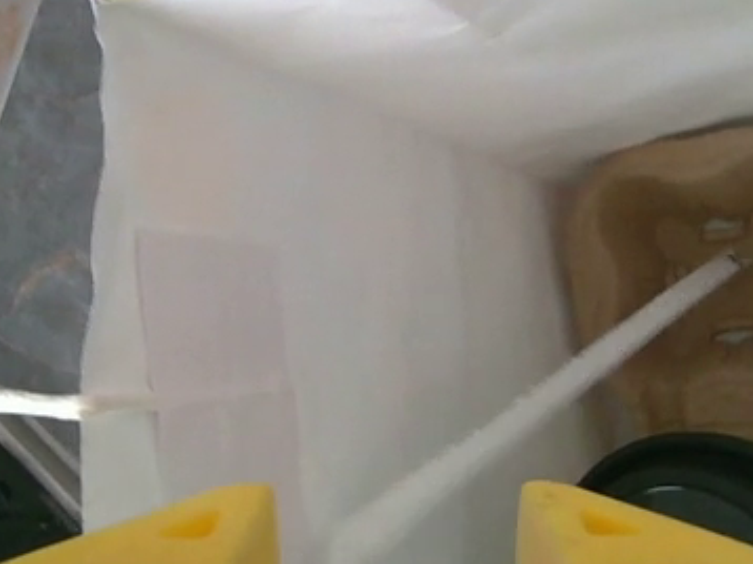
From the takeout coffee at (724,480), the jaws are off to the left as seen in the photo.
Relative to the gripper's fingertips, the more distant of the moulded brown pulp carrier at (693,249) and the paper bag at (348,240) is the moulded brown pulp carrier.
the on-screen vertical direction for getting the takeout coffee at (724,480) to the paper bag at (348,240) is up
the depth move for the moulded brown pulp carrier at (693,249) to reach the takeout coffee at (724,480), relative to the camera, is closer
